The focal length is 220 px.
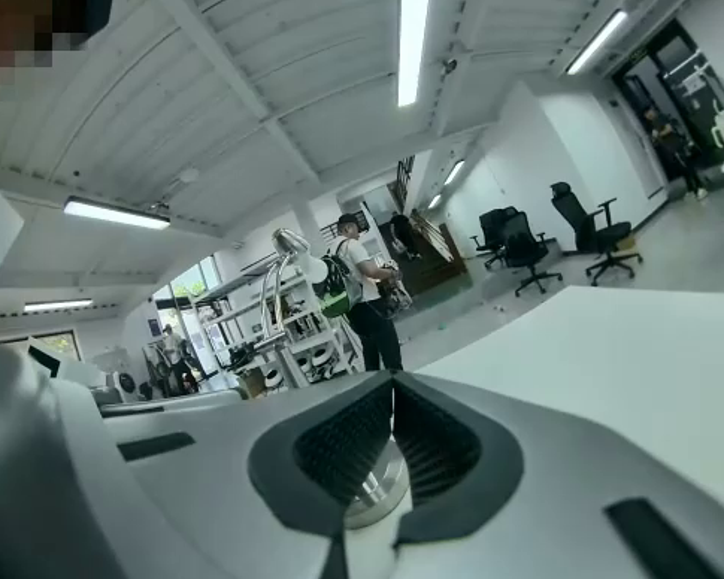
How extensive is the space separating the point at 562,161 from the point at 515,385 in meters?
3.602

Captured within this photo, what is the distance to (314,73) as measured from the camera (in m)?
1.499

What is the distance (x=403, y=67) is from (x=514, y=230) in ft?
8.186

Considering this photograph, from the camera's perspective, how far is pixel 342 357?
299.3 centimetres

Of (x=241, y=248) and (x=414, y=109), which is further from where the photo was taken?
(x=241, y=248)

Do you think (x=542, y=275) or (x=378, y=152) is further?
(x=378, y=152)

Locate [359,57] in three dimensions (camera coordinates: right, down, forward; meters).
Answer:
(-0.104, -2.081, 1.433)

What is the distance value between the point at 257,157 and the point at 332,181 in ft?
4.048

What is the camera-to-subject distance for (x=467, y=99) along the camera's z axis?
237.4cm

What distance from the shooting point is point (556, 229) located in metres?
2.790

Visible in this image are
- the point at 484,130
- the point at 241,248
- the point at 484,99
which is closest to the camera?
the point at 484,99

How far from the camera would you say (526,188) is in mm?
3052

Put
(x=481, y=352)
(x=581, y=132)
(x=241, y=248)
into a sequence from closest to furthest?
(x=481, y=352), (x=581, y=132), (x=241, y=248)

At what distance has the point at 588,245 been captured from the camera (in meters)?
1.582

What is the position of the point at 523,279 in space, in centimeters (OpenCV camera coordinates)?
(246.4, -10.1, 293.7)

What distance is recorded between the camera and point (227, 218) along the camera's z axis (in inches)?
134.02

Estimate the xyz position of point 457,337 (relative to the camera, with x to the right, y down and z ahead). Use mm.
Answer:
(1108, 592, 2490)

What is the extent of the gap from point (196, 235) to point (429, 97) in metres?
3.868

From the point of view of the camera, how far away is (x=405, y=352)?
2895 mm

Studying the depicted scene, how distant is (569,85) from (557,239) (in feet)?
8.539

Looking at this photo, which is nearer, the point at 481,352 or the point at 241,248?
the point at 481,352

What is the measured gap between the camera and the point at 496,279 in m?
3.159

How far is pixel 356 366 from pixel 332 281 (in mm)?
1637
